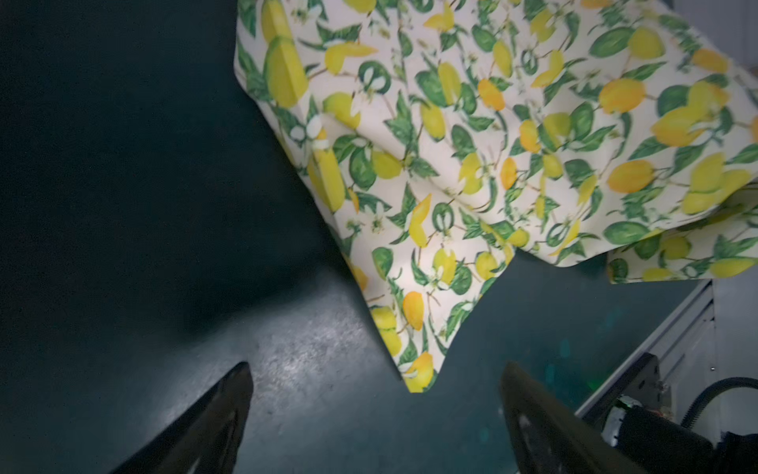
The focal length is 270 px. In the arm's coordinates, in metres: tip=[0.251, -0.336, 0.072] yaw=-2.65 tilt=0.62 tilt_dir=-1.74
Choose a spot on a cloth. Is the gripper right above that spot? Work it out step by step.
Cloth: at (480, 129)
Where the gripper would land: (327, 324)
Offset right in the picture ~ 0.092 m
Offset up in the picture ~ 0.110 m
Picture right, in the arm's axes = (cos(yaw), sin(yaw)) = (cos(-2.65), sin(-2.65)) = (-0.882, -0.472)
Picture up, in the arm's axes = (-sin(yaw), cos(yaw)) = (0.472, -0.882)
Move = offset right * picture right + offset up * picture up = 0.092 * (-0.882, -0.472) + 0.110 * (0.472, -0.882) = (-0.029, -0.140) m
Target = tip + move = (0.251, -0.336) + (-0.029, -0.140) = (0.222, -0.476) m
Distance to move = sqrt((-0.029)**2 + (-0.140)**2) = 0.143 m
Lined up (within 0.02 m)? 0.143 >= 0.02, so no
